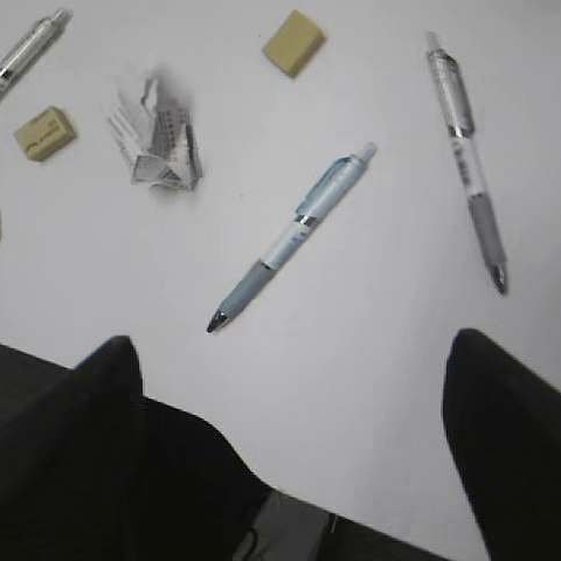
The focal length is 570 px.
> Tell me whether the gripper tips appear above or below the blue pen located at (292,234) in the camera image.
below
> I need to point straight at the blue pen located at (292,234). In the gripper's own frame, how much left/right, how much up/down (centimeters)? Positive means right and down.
(0.2, 4.9)
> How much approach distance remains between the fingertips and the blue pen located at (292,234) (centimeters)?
20.4
